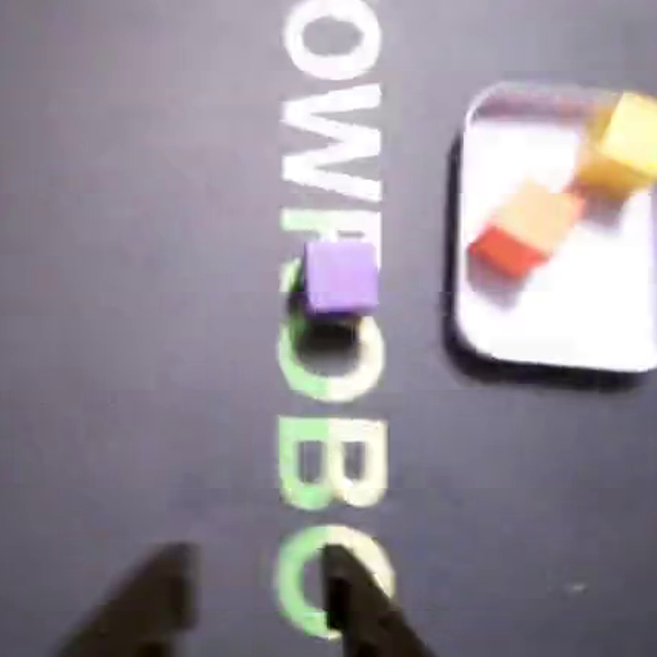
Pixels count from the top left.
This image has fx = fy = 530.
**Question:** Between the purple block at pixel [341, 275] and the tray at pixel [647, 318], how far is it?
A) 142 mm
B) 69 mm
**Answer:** A

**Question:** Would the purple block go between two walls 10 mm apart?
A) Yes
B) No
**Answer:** B

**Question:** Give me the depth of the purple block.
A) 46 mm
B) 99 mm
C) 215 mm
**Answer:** C

